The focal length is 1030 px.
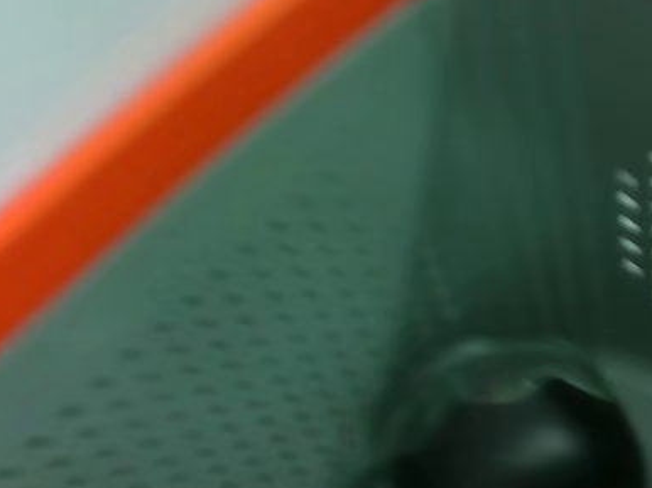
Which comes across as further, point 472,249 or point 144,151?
point 472,249

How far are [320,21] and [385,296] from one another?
0.325 ft

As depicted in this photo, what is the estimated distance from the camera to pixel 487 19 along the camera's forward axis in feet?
0.867

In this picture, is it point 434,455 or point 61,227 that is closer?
point 61,227

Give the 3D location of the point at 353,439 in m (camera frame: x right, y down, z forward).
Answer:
(0.009, 0.061, 0.328)

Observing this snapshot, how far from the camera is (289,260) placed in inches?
10.82

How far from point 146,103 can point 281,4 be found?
3.9cm

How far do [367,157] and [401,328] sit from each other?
7.0 centimetres

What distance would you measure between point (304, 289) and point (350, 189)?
0.101 feet

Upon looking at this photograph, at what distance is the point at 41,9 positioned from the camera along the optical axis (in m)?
0.207

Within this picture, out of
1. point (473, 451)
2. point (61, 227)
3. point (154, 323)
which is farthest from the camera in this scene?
point (473, 451)

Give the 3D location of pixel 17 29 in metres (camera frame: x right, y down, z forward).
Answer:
(-0.063, -0.044, 0.205)

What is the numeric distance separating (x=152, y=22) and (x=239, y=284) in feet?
0.239

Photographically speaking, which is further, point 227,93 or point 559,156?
point 559,156

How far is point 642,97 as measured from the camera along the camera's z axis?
26.9cm

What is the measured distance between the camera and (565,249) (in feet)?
1.068

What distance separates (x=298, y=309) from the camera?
287 millimetres

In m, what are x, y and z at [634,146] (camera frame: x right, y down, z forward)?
(0.082, -0.027, 0.283)

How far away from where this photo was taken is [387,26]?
0.839ft

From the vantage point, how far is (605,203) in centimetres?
30.7

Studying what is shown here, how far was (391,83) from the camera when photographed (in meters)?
0.267

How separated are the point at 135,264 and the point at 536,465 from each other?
0.127m

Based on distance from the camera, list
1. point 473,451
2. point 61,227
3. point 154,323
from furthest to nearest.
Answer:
point 473,451 → point 154,323 → point 61,227
